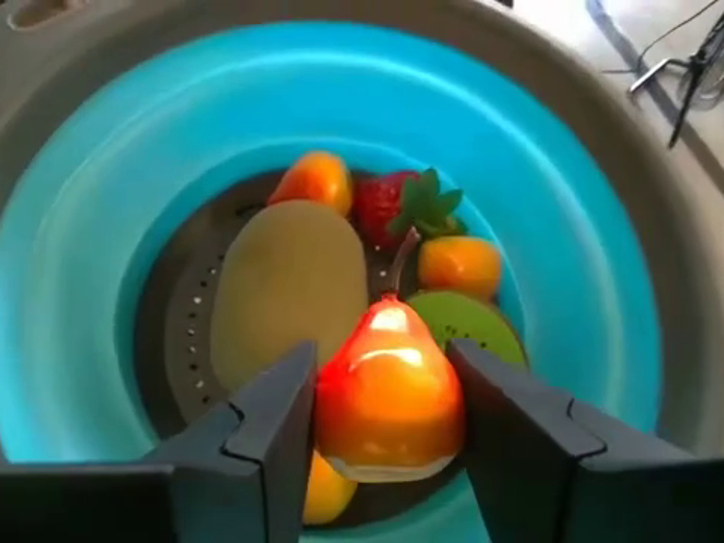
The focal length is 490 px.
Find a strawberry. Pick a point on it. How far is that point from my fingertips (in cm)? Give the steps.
Where the fingertips would meet: pixel (389, 356), depth ≈ 10.9 cm
Strawberry: pixel (401, 202), depth ≈ 18.0 cm
Ahead = object depth − fingertip depth = 18.0 − 10.9 = 7.1 cm
Right of the fingertips ≈ 1.2 cm
Down from the fingertips ≈ -4.4 cm
Straight-line distance = √(ahead² + right² + down²) = √(7.1² + 1.2² + (-4.4)²) = 8.4 cm
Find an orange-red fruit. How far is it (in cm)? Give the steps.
Location: (388, 414)
Edge pixels: (331, 463), (440, 353)
Apparent size = √((440 − 331)² + (463 − 353)²) = 155 px
Real size ≈ 2.8 cm
Distance = focal length × real size / apparent size = 490 × 2.8 / 155 = 8.9 cm
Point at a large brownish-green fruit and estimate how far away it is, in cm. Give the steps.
Location: (291, 293)
Edge pixels: (216, 296), (367, 296)
Apparent size = 367 − 216 = 151 px
Real size ≈ 4.7 cm
Distance = focal length × real size / apparent size = 490 × 4.7 / 151 = 15.3 cm
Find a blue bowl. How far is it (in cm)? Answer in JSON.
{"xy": [270, 91], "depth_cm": 17.3}
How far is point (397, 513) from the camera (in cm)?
14.5
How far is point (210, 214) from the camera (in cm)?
19.2
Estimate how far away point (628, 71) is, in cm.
170.7
